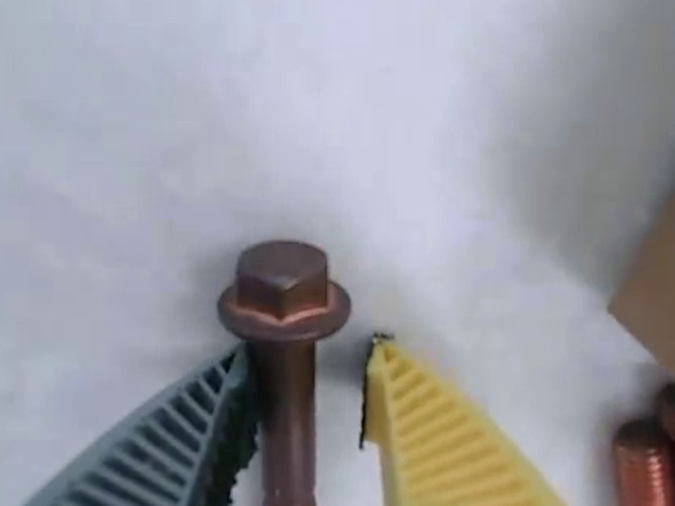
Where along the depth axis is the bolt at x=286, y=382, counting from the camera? 4.5 inches
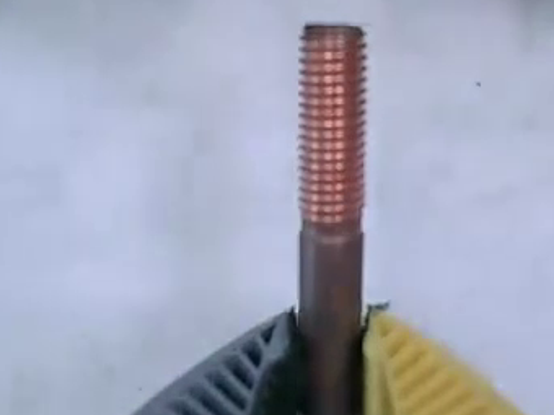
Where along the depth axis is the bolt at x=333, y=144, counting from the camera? 4.7 inches
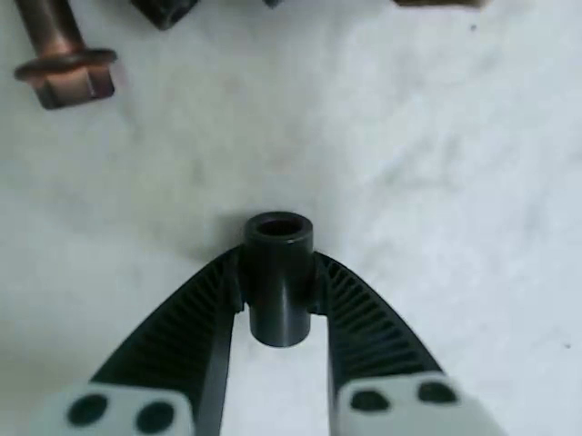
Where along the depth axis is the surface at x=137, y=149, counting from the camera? 4.8 inches
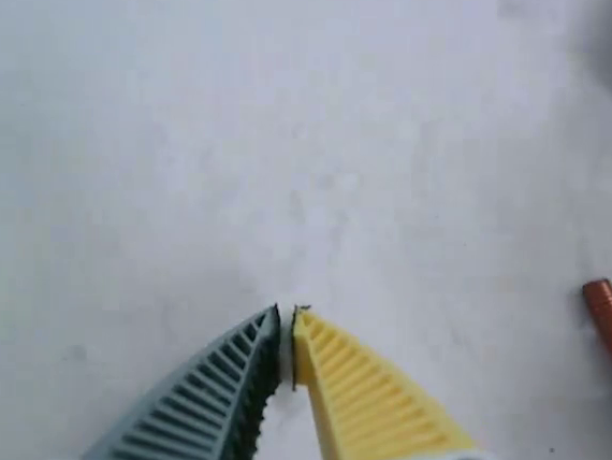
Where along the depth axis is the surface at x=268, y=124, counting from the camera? 6.9 inches
